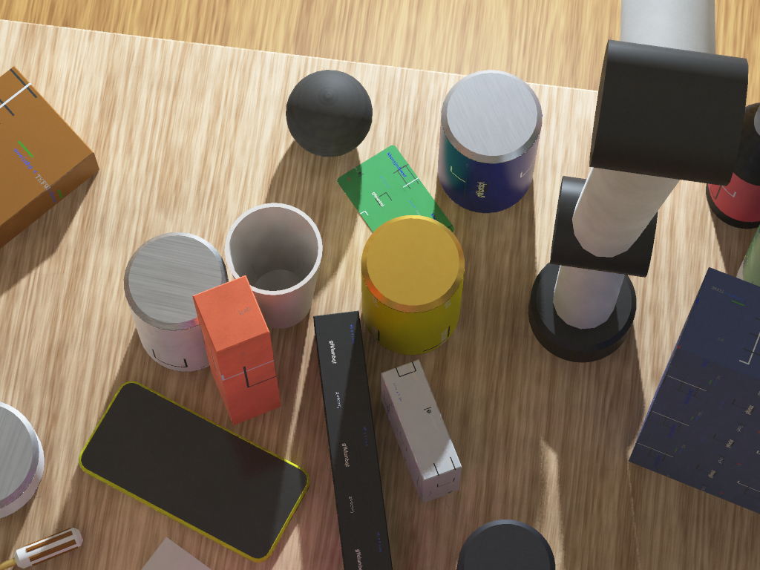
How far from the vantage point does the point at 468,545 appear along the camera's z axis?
58.20 inches

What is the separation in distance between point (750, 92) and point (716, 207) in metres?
0.851

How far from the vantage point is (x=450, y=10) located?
2.528 metres

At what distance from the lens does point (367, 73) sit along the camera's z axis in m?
1.726

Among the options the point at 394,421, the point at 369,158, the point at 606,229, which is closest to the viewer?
the point at 606,229

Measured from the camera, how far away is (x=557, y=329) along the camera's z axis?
1.620 meters

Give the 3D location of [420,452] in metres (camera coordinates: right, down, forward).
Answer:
(0.029, 0.119, 1.553)

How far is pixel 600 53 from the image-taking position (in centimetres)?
251.1

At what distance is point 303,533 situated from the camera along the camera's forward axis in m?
1.605

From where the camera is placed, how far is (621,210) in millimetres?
1221

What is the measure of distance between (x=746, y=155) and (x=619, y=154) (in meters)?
0.588

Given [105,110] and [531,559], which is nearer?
[531,559]

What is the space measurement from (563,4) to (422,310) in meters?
1.055

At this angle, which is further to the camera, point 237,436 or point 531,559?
point 237,436

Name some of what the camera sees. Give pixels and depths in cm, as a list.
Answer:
- card (389,191): 169.2 cm
- can (488,141): 158.8 cm

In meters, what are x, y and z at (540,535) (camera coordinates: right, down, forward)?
(0.109, 0.170, 1.483)

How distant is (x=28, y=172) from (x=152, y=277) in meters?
0.170

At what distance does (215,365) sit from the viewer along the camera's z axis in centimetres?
153.2
